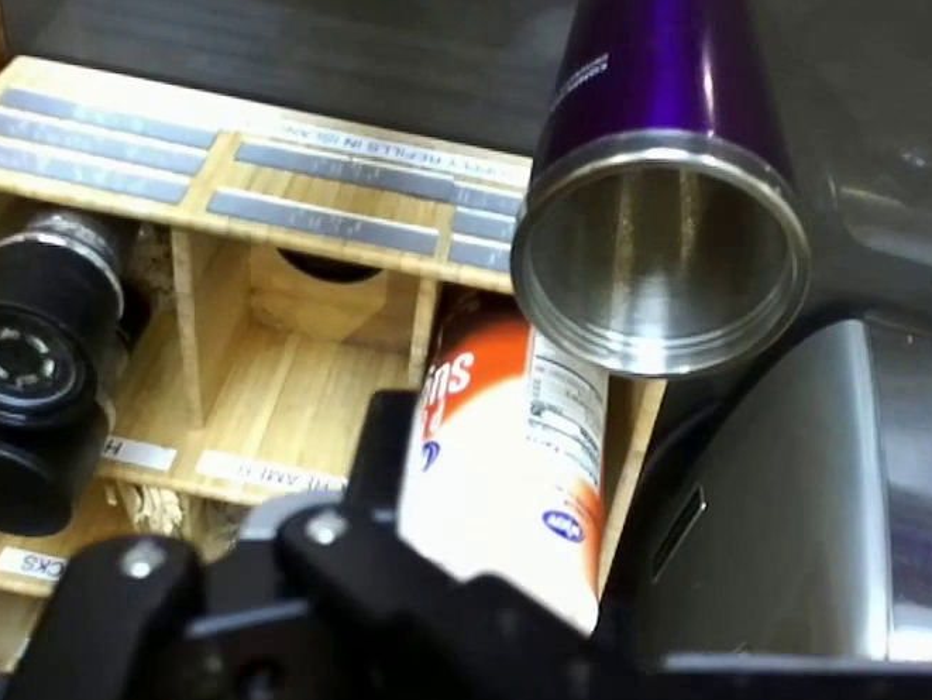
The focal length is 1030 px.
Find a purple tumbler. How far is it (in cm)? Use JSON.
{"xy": [667, 43], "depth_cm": 32.0}
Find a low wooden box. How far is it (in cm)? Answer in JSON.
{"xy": [298, 397], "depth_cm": 50.3}
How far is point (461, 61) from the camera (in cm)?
43.6
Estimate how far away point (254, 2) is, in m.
0.43
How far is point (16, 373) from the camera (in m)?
0.37
